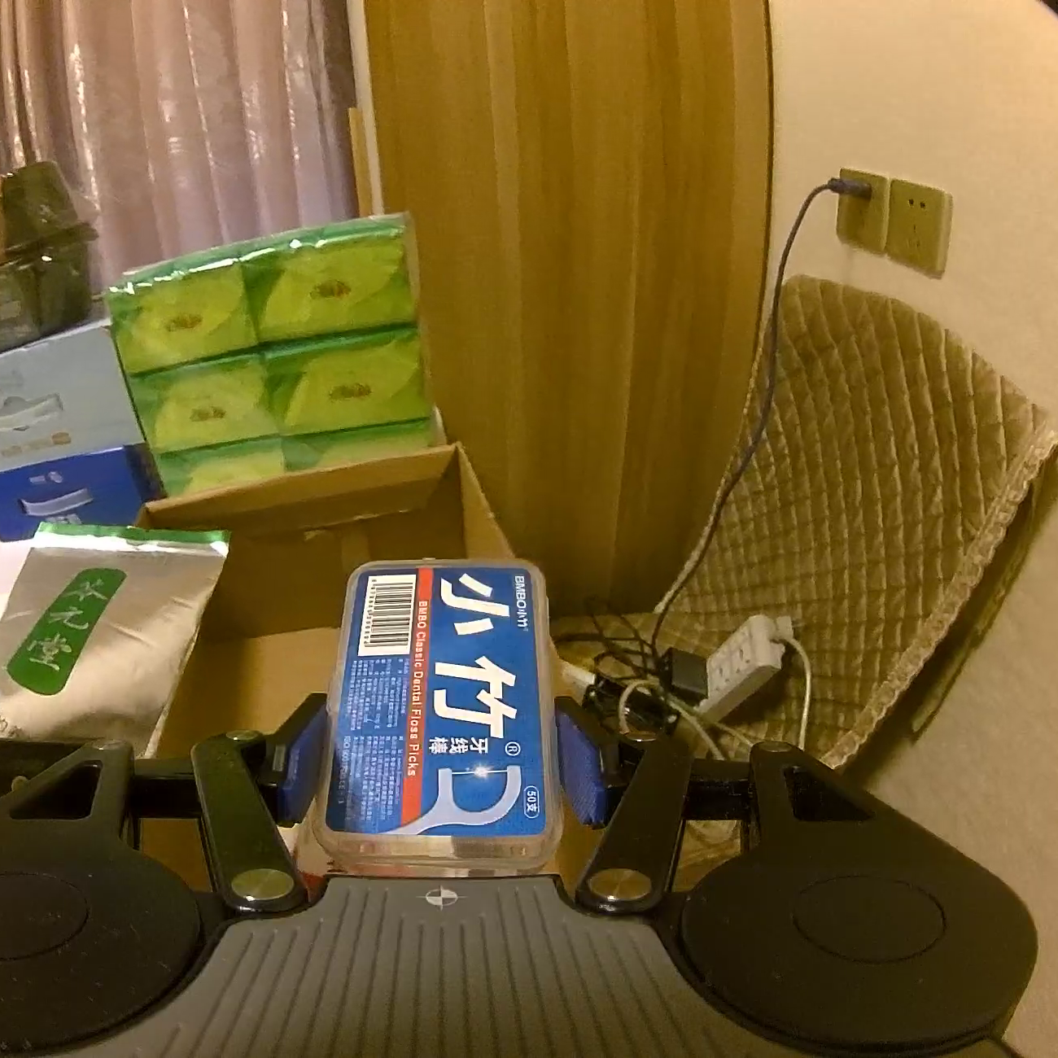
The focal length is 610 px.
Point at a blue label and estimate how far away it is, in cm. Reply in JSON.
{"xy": [439, 714], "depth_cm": 12.5}
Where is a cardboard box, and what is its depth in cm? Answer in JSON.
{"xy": [50, 398], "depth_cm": 48.8}
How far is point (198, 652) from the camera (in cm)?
41.7
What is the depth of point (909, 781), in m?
0.52
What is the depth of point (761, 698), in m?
0.66
